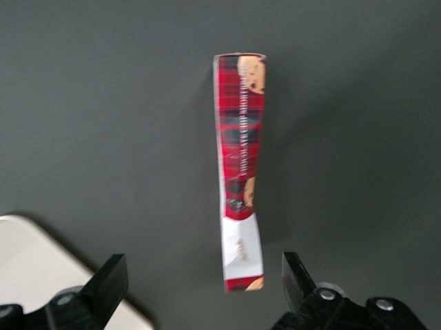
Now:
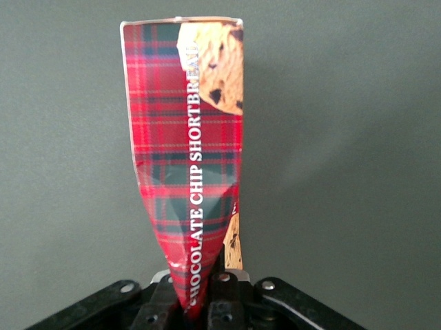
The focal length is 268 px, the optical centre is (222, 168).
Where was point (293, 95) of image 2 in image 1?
[288, 79]
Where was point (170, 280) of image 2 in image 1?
on the gripper
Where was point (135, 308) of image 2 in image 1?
on the gripper
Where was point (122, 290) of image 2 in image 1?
on the gripper
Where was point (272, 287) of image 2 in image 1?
on the gripper
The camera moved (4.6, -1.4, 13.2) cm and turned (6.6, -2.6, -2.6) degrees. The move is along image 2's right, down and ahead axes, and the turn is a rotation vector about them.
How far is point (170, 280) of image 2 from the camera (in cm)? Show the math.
In image 1: it moves with the camera, so can't triangulate
Depth by eye ≈ 11.4 cm
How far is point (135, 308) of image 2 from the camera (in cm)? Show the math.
In image 1: it moves with the camera, so can't triangulate
Depth by eye ≈ 10.4 cm
